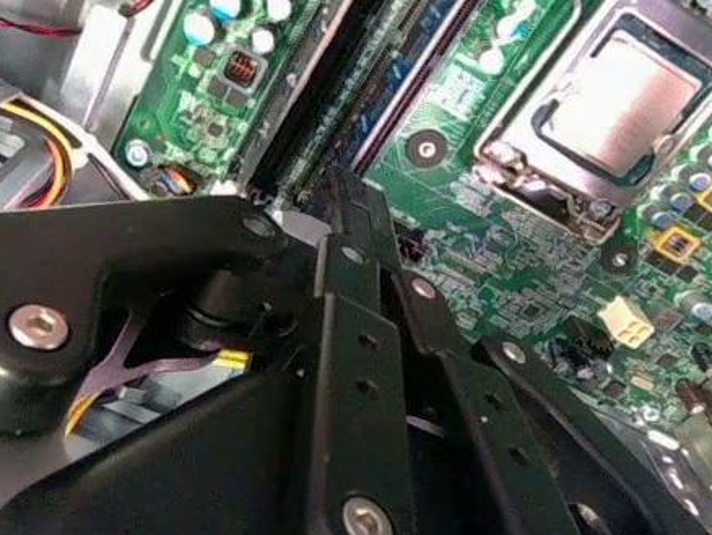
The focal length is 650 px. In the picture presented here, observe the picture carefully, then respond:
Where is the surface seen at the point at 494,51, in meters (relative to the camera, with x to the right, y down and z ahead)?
(0.037, -0.059, 0.177)

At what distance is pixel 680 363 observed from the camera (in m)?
0.240

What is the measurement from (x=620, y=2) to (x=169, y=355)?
0.143 metres

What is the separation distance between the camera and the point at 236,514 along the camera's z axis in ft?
0.222

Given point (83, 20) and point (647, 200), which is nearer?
point (83, 20)

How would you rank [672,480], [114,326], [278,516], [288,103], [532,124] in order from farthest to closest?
[672,480] > [532,124] > [288,103] > [114,326] > [278,516]

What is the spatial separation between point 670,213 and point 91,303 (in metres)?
0.179

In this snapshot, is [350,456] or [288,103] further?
[288,103]

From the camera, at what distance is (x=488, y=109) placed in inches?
7.33

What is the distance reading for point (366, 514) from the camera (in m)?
0.067

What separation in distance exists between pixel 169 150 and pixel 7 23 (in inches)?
2.31

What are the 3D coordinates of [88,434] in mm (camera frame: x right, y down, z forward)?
(-103, 65, 241)

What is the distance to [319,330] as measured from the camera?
0.314ft

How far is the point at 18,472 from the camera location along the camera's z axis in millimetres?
68

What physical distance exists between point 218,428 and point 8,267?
0.033 m

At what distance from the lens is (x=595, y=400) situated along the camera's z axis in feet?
0.827

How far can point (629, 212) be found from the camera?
205 mm

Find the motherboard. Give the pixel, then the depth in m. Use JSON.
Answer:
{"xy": [560, 241], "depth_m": 0.210}
